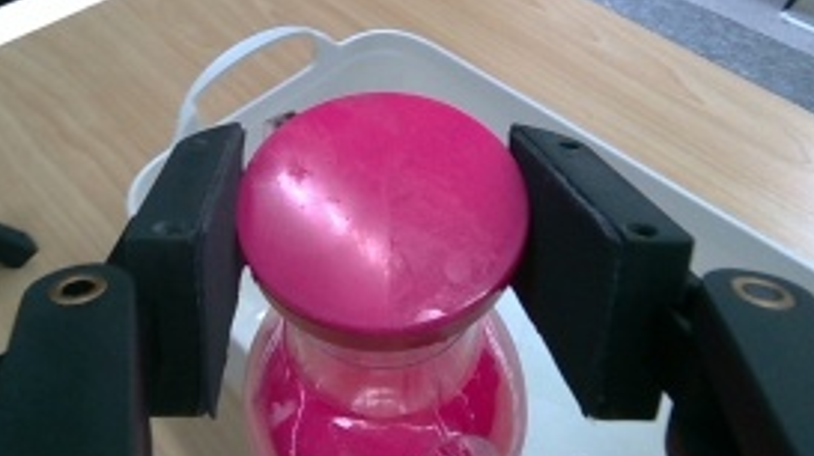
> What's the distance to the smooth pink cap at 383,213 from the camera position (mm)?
About 79 millimetres
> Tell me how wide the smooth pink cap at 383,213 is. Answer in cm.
About 3.6 centimetres
